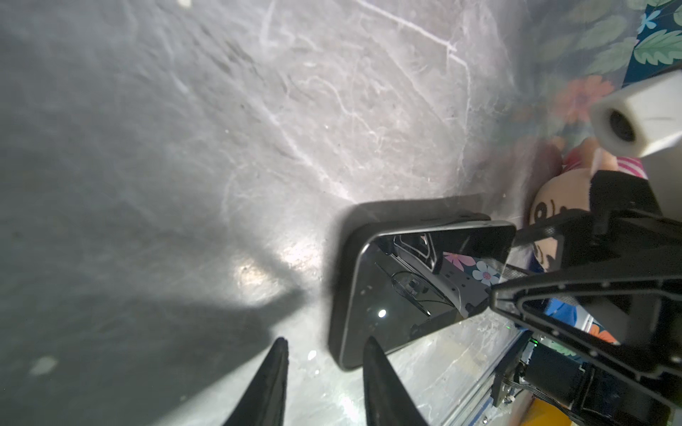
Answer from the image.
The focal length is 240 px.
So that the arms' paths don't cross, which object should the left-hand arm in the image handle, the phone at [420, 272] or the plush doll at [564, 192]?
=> The phone.
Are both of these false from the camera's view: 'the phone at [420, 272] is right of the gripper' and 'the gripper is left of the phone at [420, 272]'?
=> No.
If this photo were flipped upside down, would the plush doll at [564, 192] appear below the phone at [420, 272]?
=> Yes.
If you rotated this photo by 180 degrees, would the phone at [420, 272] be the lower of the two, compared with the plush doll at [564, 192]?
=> No.
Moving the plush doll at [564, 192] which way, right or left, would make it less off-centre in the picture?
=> Left.
